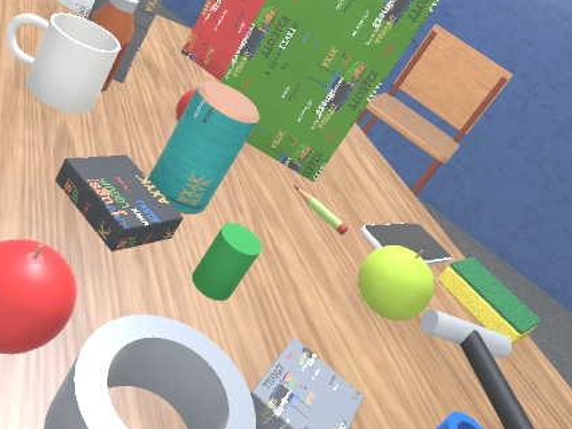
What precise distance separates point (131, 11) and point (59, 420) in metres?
0.48

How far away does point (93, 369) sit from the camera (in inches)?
12.83

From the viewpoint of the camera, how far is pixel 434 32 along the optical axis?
8.826 feet

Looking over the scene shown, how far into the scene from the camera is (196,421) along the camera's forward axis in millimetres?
386

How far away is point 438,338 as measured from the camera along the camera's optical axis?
66.6cm

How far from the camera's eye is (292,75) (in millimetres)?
751

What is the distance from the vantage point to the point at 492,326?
2.430 ft

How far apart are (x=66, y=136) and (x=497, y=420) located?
510 mm

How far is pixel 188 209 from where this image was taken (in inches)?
22.60

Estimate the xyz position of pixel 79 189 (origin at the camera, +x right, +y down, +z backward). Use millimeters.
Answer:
(-176, -22, -493)

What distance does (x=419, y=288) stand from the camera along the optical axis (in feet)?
1.96

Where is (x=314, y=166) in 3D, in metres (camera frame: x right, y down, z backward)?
(0.038, -0.067, -0.807)
